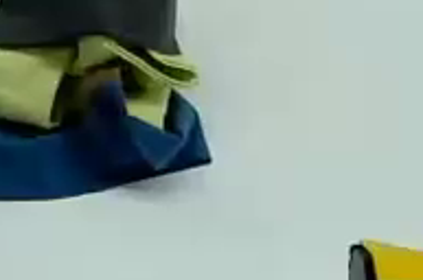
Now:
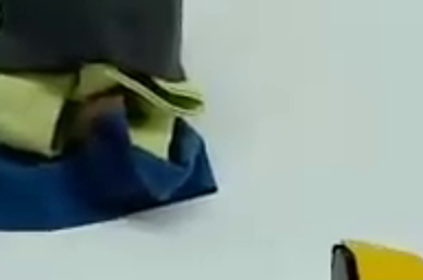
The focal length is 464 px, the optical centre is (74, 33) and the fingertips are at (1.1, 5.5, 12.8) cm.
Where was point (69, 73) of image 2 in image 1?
[67, 46]
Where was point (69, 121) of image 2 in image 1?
[67, 94]
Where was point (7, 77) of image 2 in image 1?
[7, 53]
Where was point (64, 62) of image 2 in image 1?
[63, 37]
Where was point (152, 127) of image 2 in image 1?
[148, 99]
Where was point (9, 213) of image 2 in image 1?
[9, 184]
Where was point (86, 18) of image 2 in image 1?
out of view
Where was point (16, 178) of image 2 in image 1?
[15, 150]
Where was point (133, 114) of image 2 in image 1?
[129, 86]
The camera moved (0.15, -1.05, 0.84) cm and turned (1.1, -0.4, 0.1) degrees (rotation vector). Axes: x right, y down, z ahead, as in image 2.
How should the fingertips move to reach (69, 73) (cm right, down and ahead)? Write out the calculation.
Match in image 1: (67, 46)
Lens distortion: small
Corrected for the turn = (67, 46) rotated by (-1.1, 0.4, -0.1) degrees = (70, 55)
Parallax in y = 55 - 73 = -18 px
Pixels from centre = 55 - 33 = 22 px
Depth = (focal length * move down - pixels from centre * move ahead) / parallax = (464 * (-1.05) - 22 * 0.84) / (-18) = (-487.2 - 18.48) / (-18) = -505.68 / (-18) = 28.1 cm
Right of the camera = (x - centre x) * depth / focal length = (69 - 74) * 28.1 / 464 = -0.3 cm
Down from the camera = (y - centre y) * depth / focal length = (73 - 33) * 28.1 / 464 = 2.4 cm
From the fingertips = (right, down, depth) - fingertips = (-0.3, 2.4, 28.1) - (1.1, 5.5, 12.8) = (-1.4, -3.1, 15.3) cm
Between the fingers? no
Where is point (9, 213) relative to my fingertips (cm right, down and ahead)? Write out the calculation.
Match in image 1: (9, 184)
Lens distortion: too large to triangulate
Depth ~ 27.4 cm
Right of the camera ~ -4.0 cm
Down from the camera ~ 11.3 cm
From the fingertips = (right, down, depth) - fingertips = (-4.0, 11.3, 27.4) - (1.1, 5.5, 12.8) = (-5.1, 5.8, 14.6) cm
Between the fingers? no
